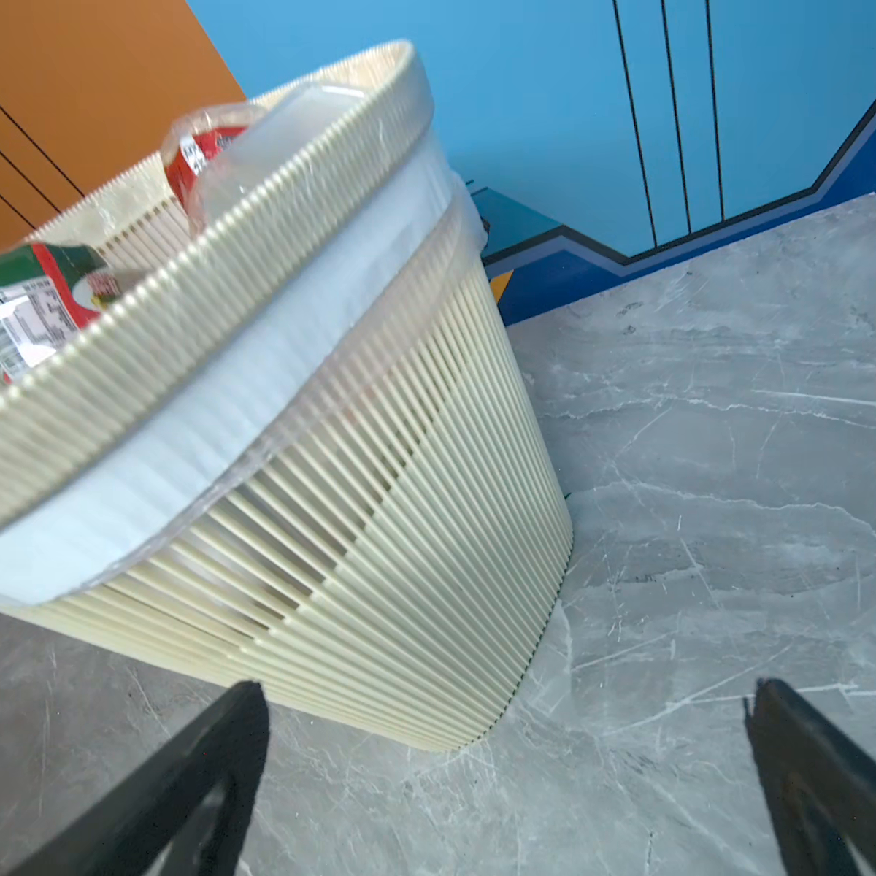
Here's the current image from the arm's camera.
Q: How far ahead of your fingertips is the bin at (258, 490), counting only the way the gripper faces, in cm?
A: 6.1cm.
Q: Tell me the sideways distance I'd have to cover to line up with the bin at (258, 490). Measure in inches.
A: Left: 2.8in.
